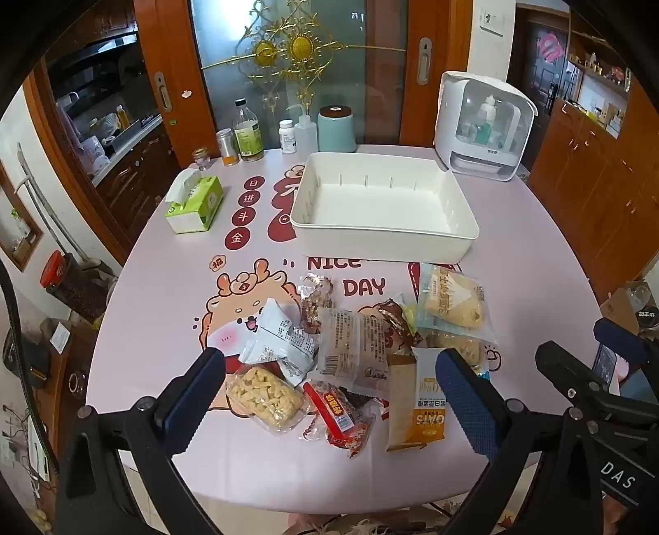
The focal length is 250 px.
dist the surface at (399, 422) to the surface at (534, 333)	30.4 cm
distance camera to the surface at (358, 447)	25.7 cm
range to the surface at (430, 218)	50.3 cm
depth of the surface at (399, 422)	26.8 cm
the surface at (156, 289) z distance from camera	42.5 cm
